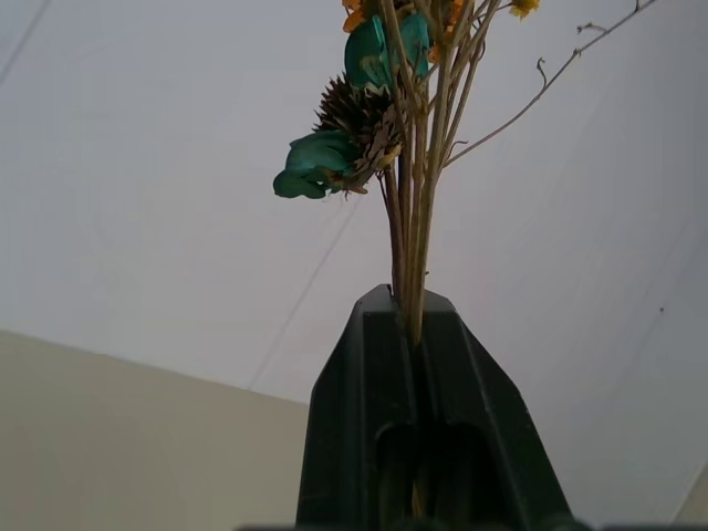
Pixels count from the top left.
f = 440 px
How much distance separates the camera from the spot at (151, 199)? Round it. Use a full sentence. The depth of the spot at (151, 199) is 18in.
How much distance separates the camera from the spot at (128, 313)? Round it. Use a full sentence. The depth of the spot at (128, 313) is 19in.
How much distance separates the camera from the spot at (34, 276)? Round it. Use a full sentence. The depth of the spot at (34, 276) is 16in.
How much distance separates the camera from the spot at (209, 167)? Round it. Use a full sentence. The depth of the spot at (209, 167) is 18in.
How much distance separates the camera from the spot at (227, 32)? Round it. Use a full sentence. The depth of the spot at (227, 32) is 17in.
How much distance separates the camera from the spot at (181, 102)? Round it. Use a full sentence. The depth of the spot at (181, 102) is 17in.
